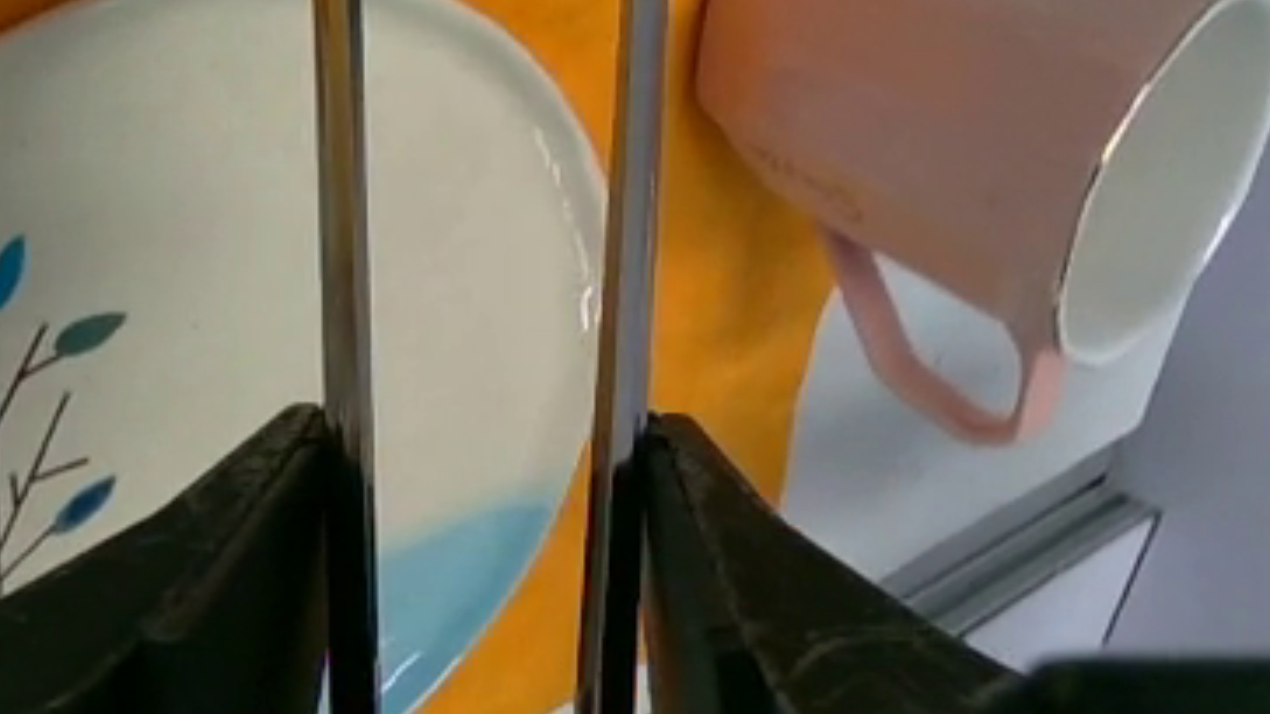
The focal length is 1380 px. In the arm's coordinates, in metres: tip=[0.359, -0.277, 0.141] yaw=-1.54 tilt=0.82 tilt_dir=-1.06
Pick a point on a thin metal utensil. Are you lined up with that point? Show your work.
Thin metal utensil: pixel (614, 554)
Going straight down, the gripper lands at: (30, 135)
Offset right in the image: about -0.002 m
Offset up in the image: about -0.002 m
Image right, in the arm's axes = (cos(yaw), sin(yaw)) = (cos(-1.54), sin(-1.54)) = (0.031, -1.000)
Image up, in the arm's axes = (-sin(yaw), cos(yaw)) = (1.000, 0.031)
Move = offset right * image right + offset up * image up = -0.002 * (0.031, -1.000) + (-0.002) * (1.000, 0.031) = (-0.002, 0.002) m
Target = tip + move = (0.359, -0.277) + (-0.002, 0.002) = (0.357, -0.275) m
Length of the move = sqrt((-0.002)^2 + 0.002^2) = 0.003 m
Lined up (within 0.02 m)? 0.003 < 0.02, so yes
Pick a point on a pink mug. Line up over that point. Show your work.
Pink mug: pixel (1026, 113)
Going straight down, the gripper lands at: (30, 135)
Offset right in the image: about 0.154 m
Offset up in the image: about -0.015 m
Image right, in the arm's axes = (cos(yaw), sin(yaw)) = (cos(-1.54), sin(-1.54)) = (0.031, -1.000)
Image up, in the arm's axes = (-sin(yaw), cos(yaw)) = (1.000, 0.031)
Move = offset right * image right + offset up * image up = 0.154 * (0.031, -1.000) + (-0.015) * (1.000, 0.031) = (-0.010, -0.154) m
Target = tip + move = (0.359, -0.277) + (-0.010, -0.154) = (0.349, -0.431) m
Length of the move = sqrt((-0.010)^2 + (-0.154)^2) = 0.154 m
Lined up to begin with (within 0.02 m)? 0.154 >= 0.02, so no
